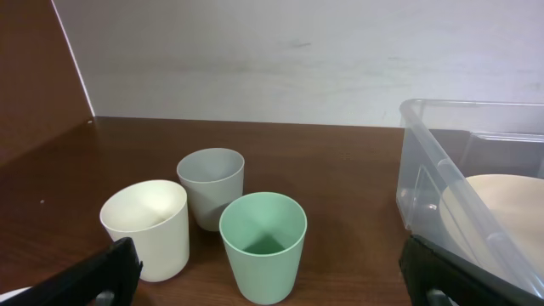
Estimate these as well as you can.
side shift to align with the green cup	Left by 0.9 cm.
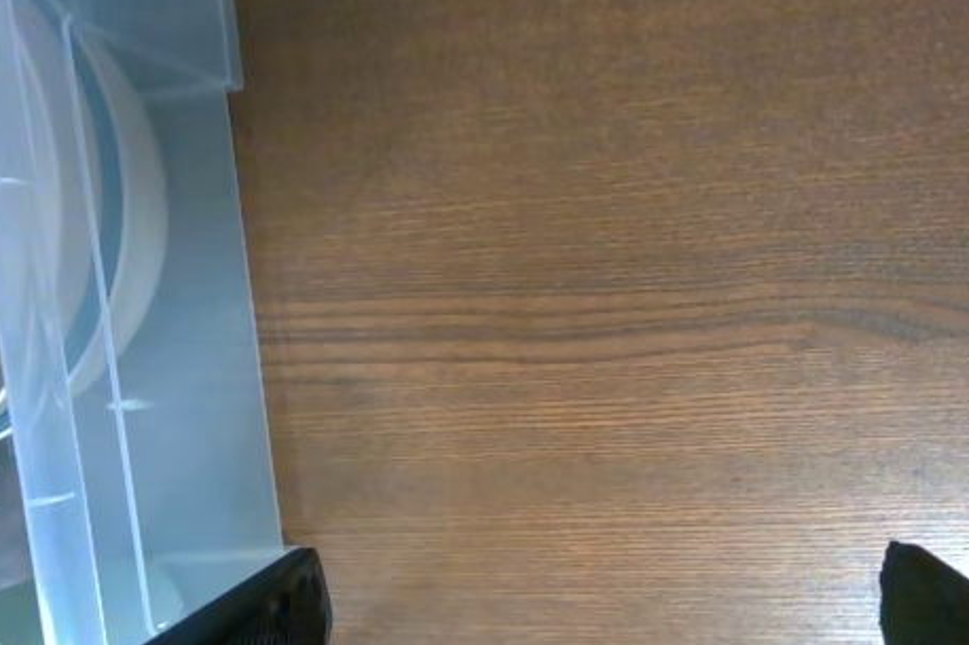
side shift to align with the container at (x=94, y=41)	Left by 16.6 cm.
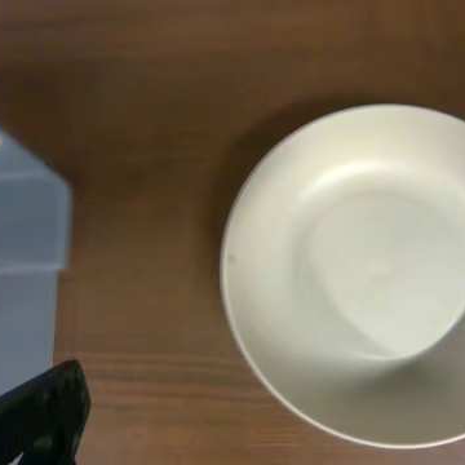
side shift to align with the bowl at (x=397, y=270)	Right by 7.4 cm.
